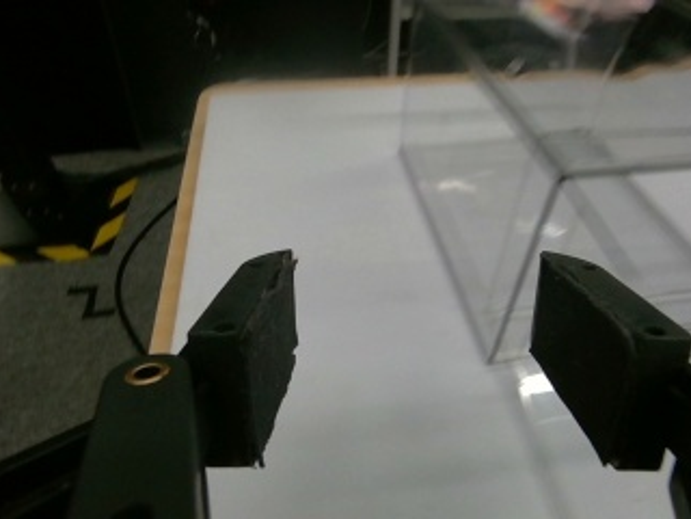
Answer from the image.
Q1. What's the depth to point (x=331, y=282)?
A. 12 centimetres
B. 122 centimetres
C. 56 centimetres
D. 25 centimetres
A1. D

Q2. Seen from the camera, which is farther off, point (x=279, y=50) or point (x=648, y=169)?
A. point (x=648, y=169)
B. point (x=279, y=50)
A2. B

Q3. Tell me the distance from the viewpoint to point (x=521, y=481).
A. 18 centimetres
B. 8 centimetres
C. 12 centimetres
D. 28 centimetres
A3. A

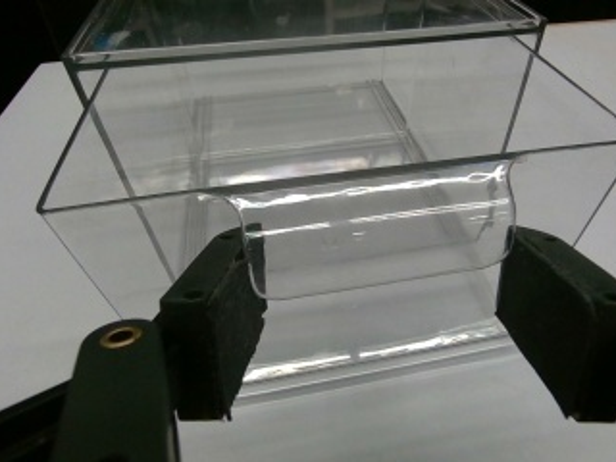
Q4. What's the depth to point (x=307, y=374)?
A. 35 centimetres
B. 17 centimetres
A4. B

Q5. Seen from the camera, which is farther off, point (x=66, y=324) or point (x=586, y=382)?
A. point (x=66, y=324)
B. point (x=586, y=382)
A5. A

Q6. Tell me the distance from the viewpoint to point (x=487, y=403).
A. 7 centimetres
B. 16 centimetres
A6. B

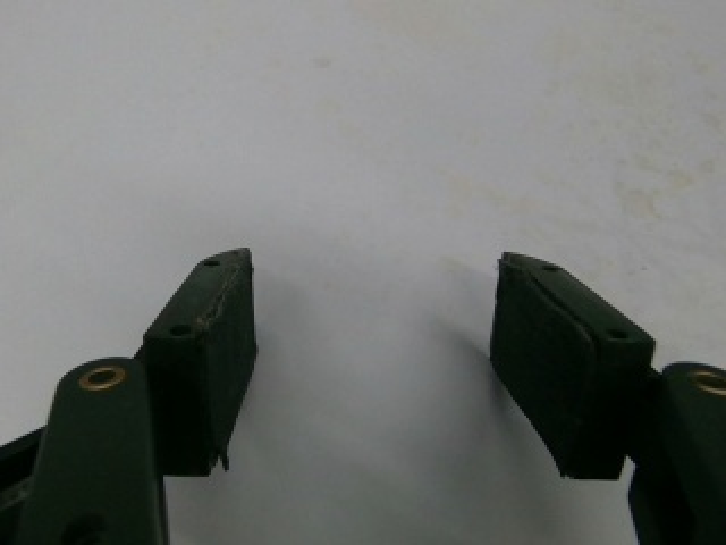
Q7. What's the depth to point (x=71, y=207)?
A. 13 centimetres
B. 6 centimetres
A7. A

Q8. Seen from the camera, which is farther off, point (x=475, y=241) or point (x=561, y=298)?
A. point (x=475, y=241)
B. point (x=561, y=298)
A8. A

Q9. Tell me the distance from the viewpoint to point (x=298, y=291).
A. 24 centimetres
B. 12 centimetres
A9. B

